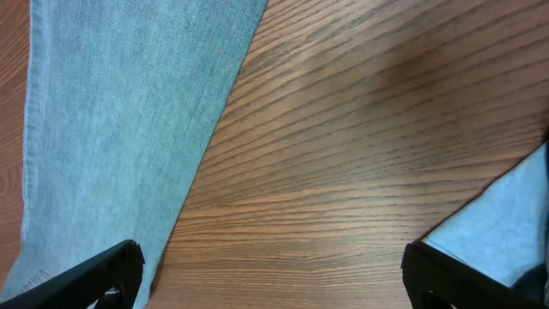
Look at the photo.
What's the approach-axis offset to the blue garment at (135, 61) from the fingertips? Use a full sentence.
The approach-axis offset between the TCP and the blue garment at (135, 61) is 19.2 centimetres.

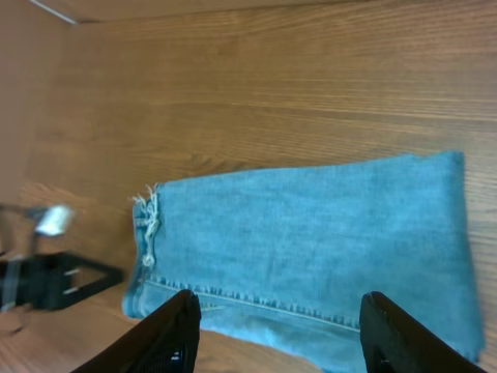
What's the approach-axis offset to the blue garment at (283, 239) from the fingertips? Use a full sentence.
The approach-axis offset between the TCP and the blue garment at (283, 239) is 30.2 centimetres.

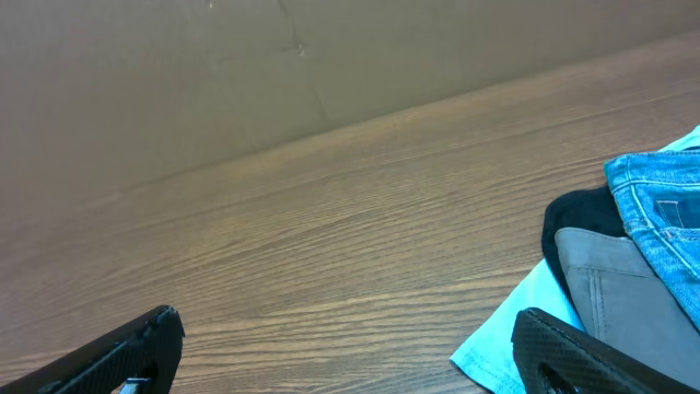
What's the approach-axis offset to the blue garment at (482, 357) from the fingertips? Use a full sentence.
The approach-axis offset between the TCP and the blue garment at (482, 357) is 9.6 centimetres.

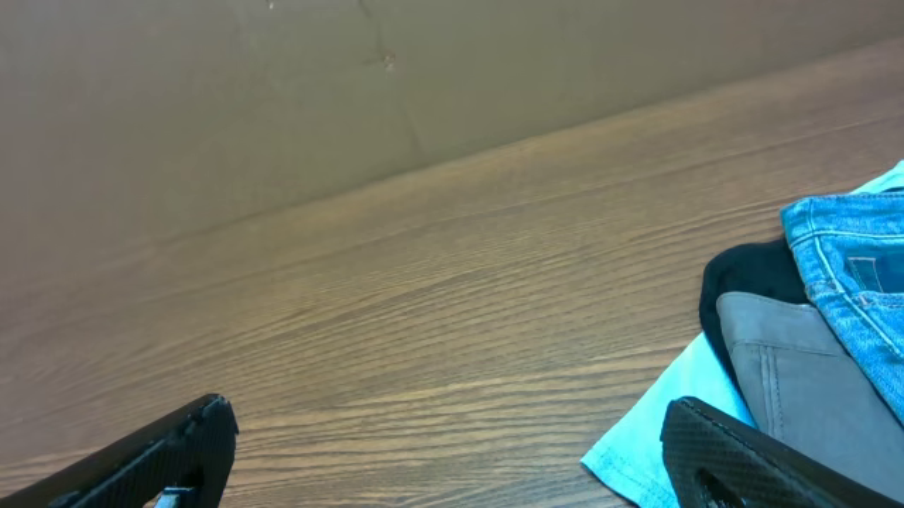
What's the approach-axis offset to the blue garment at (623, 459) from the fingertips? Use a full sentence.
The approach-axis offset between the TCP and the blue garment at (623, 459) is 9.7 centimetres.

